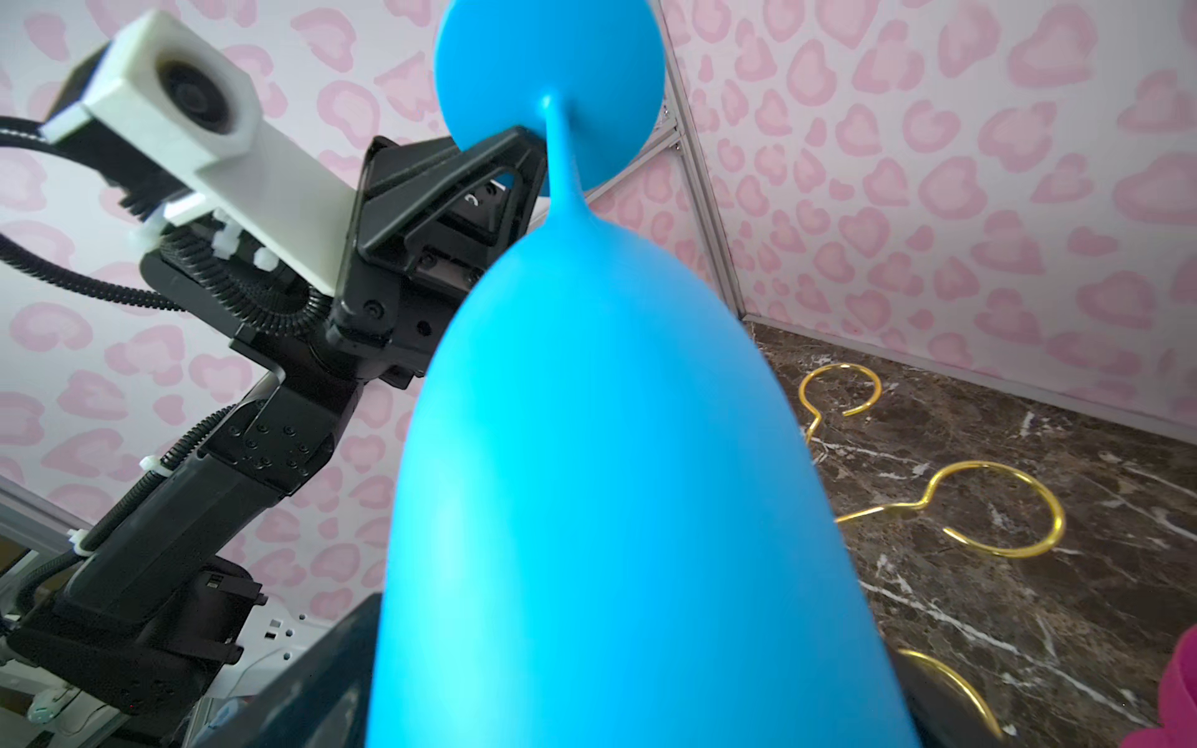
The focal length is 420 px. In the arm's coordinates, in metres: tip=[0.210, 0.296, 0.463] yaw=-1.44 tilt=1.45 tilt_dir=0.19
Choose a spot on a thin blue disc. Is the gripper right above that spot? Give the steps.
Thin blue disc: at (517, 50)
Going straight down, the gripper lands at: (590, 615)
Offset right in the image ≈ 0.023 m, ignoring height (the point only appears left of the landing spot because of the viewpoint)
Offset up in the image ≈ 0.102 m
Image right, in the arm's axes = (cos(yaw), sin(yaw)) = (cos(-1.44), sin(-1.44)) = (0.130, -0.991)
Image up, in the arm's axes = (-sin(yaw), cos(yaw)) = (0.991, 0.130)
Move = offset right × image right + offset up × image up = 0.023 × (0.130, -0.991) + 0.102 × (0.991, 0.130) = (0.104, -0.010) m
Target = tip + move = (0.210, 0.296) + (0.104, -0.010) = (0.314, 0.286) m
Distance to move = √(0.104² + (-0.010)²) = 0.104 m
Lined up (within 0.02 m)? 0.104 ≥ 0.02, so no
